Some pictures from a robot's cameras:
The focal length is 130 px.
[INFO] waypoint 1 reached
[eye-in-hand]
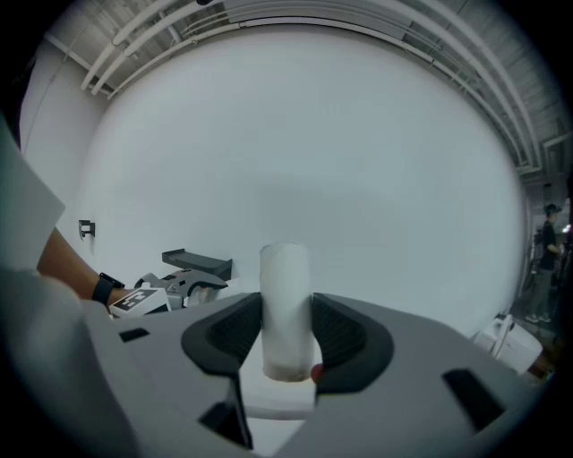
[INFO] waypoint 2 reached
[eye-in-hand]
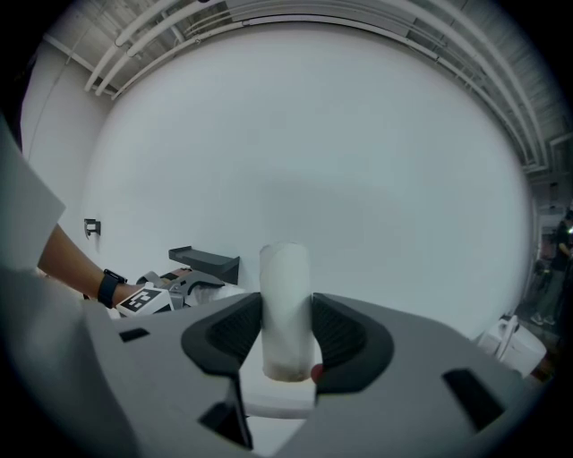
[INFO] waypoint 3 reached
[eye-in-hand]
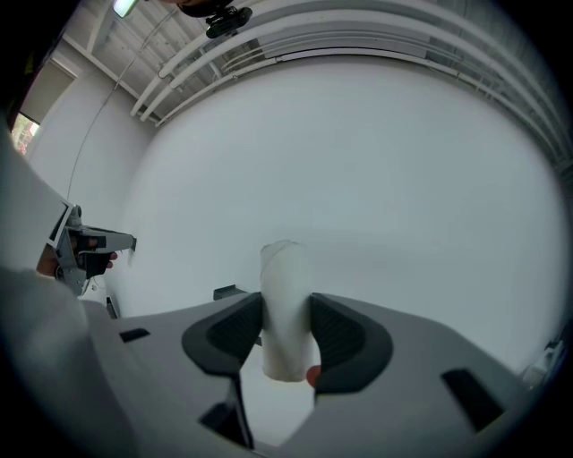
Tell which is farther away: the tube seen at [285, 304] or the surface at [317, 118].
The surface at [317, 118] is farther.
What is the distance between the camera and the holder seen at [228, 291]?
The camera is 30 cm from the holder seen at [228, 291].
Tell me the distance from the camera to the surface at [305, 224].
Maybe 33 cm.
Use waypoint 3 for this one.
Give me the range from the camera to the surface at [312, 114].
Maybe 42 cm.
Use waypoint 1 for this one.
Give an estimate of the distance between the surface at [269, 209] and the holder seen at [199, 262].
Straight line: 21 cm.
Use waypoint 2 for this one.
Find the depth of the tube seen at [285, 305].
I'd estimate 10 cm.
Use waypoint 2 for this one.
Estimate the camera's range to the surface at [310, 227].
Roughly 33 cm from the viewpoint.
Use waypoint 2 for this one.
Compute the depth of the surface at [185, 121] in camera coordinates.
36 cm.
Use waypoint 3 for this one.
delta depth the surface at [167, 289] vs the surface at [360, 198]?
My estimate is 14 cm.
